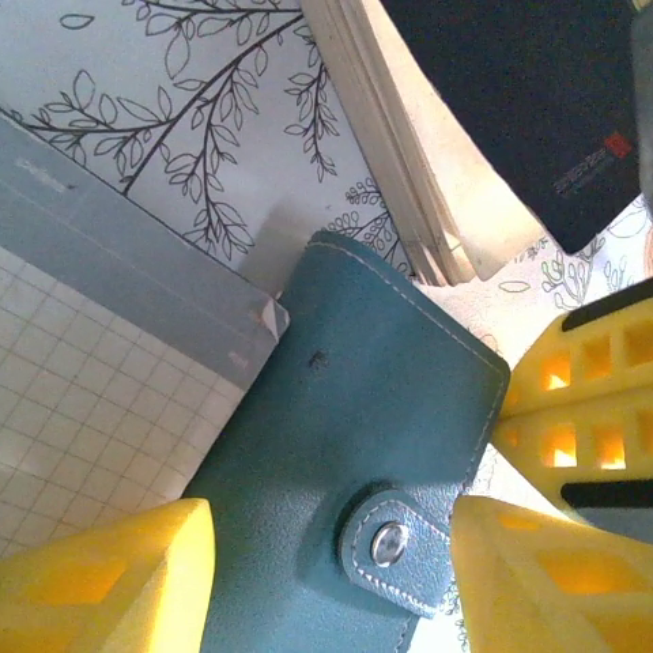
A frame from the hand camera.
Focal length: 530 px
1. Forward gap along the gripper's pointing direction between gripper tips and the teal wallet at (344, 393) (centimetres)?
2.1 cm
